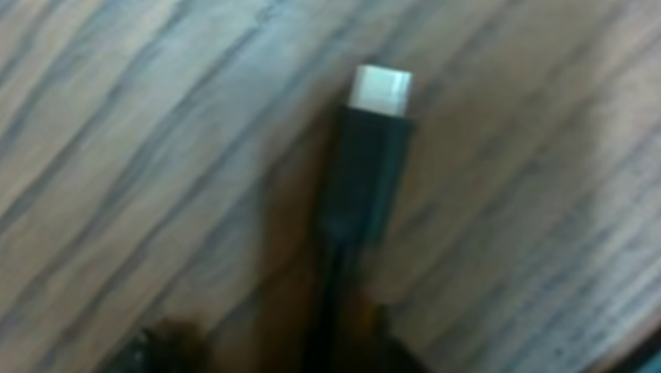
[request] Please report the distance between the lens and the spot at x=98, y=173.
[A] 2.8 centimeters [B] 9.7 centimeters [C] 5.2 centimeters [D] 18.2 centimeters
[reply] B
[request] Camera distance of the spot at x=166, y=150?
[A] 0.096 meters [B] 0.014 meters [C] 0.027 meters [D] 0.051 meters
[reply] A
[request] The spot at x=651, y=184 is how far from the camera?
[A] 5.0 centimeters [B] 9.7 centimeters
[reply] B
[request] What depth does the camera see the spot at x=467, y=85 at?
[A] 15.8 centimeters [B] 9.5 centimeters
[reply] B
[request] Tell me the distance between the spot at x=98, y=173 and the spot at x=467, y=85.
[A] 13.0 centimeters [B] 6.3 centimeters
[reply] B
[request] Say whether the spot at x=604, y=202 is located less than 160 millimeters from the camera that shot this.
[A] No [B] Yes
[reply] B
